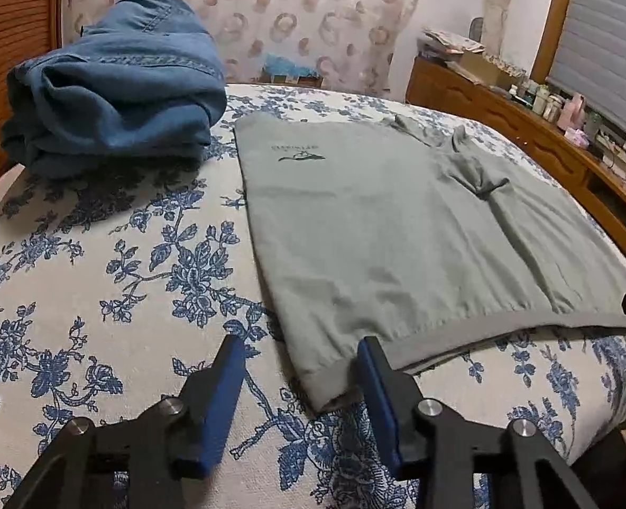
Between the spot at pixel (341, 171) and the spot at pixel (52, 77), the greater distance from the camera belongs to the spot at pixel (341, 171).
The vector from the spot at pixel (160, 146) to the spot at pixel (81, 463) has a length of 16.9 cm.
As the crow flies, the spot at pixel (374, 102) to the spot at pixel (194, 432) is 43.0 cm.
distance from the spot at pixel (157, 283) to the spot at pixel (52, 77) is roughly 13.6 cm
